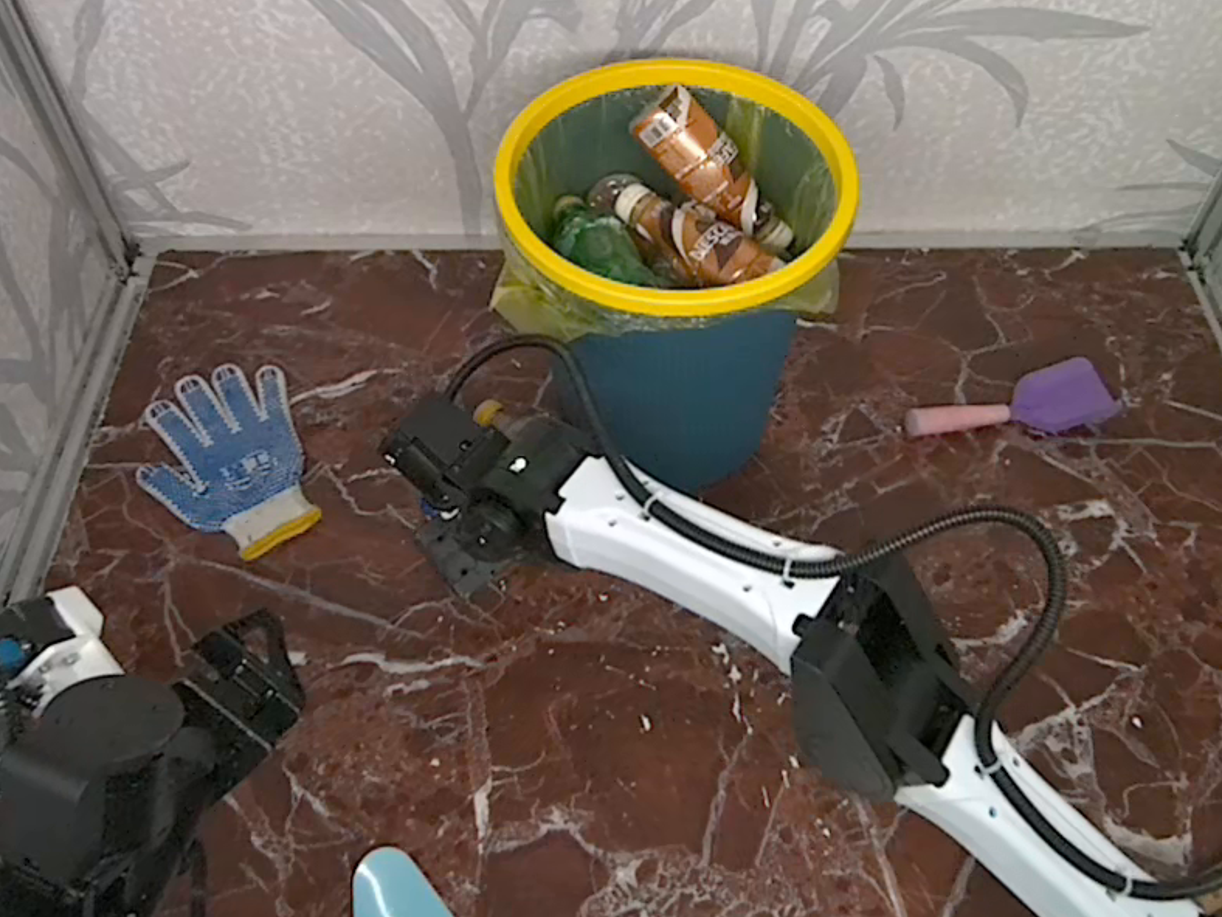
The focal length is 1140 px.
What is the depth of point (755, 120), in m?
0.957
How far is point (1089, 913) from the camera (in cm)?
64.4
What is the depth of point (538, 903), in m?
0.819
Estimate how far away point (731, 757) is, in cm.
88.2
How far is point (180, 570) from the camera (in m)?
0.990
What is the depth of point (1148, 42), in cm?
110.7
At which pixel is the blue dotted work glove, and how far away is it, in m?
(245, 478), 1.045 m
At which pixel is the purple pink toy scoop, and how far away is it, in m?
(1058, 397), 1.102 m
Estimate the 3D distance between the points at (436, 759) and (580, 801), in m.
0.116
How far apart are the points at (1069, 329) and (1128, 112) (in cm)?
22.9
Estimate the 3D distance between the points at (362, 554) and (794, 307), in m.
0.442
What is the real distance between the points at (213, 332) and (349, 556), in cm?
31.3
